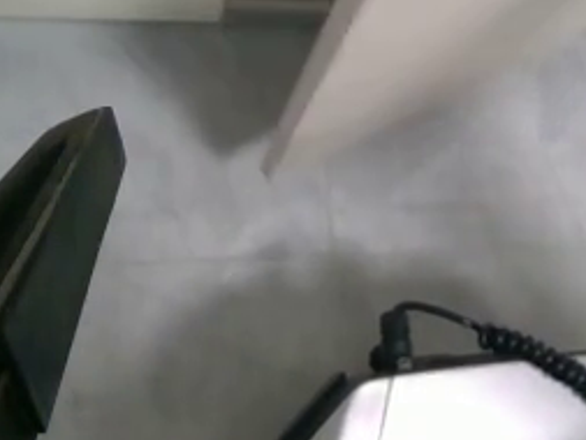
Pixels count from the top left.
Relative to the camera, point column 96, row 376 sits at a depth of 0.744 m.
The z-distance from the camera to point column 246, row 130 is 0.819 m.
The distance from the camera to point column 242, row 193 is 0.804 m.
